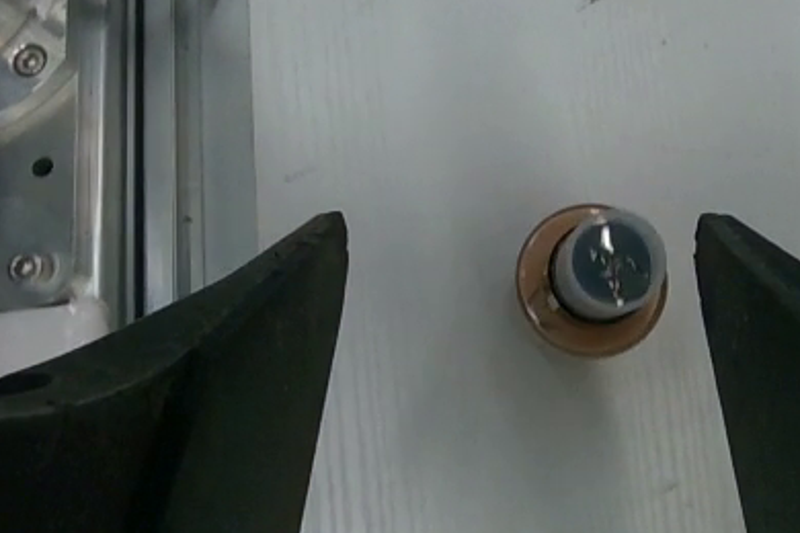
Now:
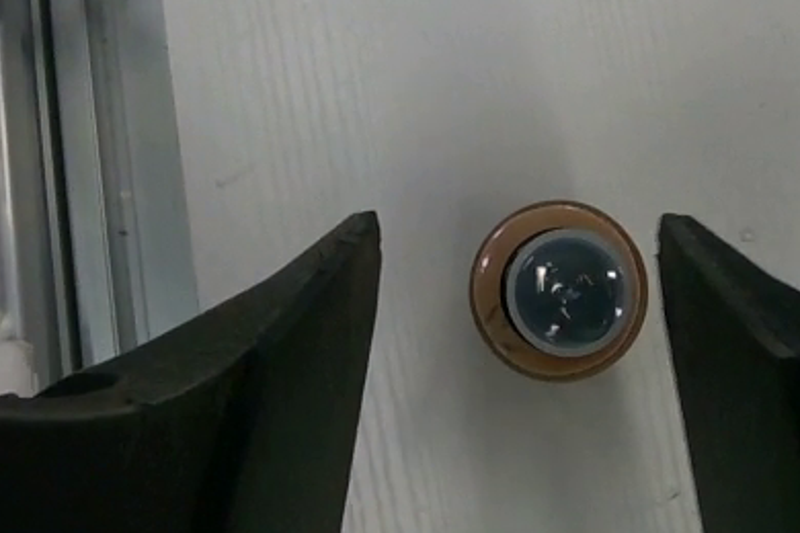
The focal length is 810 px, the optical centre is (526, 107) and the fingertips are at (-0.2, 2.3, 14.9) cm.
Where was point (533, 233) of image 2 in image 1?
[575, 223]
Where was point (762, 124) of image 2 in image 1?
[766, 163]
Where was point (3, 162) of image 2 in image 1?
[98, 144]
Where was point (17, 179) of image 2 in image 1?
[107, 160]
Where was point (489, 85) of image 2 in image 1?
[530, 111]
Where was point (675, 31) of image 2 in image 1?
[696, 78]
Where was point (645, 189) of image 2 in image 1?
[662, 210]
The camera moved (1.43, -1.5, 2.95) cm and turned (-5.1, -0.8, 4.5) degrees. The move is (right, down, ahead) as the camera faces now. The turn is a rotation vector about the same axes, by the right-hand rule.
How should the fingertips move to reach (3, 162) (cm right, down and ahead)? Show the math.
Match in image 1: (98, 144)
Lens distortion: small
With the camera's turn undone = (98, 144) rotated by (5.1, 0.8, -4.5) degrees = (115, 105)
Shift in x = 115 - 3 = 112 px
Pixels from centre = 115 - 526 = -411 px
Depth = (focal length * move right - pixels from centre * move ahead) / shift = (810 * 1.43 - (-411) * 2.95) / 112 = (1158.3 - (-1212.45)) / 112 = 2370.75 / 112 = 21.2 cm
Right of the camera ≈ -13.9 cm
Down from the camera ≈ 1.5 cm
Offset = (right, down, depth) - fingertips = (-13.9, 1.5, 21.2) - (-0.2, 2.3, 14.9) = (-13.7, -0.8, 6.3) cm
Would the fingertips close on that exact spot? no
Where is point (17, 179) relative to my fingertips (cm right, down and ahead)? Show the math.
Match in image 1: (107, 160)
Lens distortion: small
With the camera's turn undone = (107, 160) rotated by (5.1, 0.8, -4.5) degrees = (125, 120)
Shift in x = 125 - 17 = 108 px
Pixels from centre = 125 - 526 = -401 px
Depth = (focal length * move right - pixels from centre * move ahead) / shift = (810 * 1.43 - (-401) * 2.95) / 108 = (1158.3 - (-1182.95)) / 108 = 2341.25 / 108 = 21.7 cm
Right of the camera ≈ -13.8 cm
Down from the camera ≈ 1.9 cm
Offset = (right, down, depth) - fingertips = (-13.8, 1.9, 21.7) - (-0.2, 2.3, 14.9) = (-13.6, -0.4, 6.8) cm
Would the fingertips close on that exact spot? no
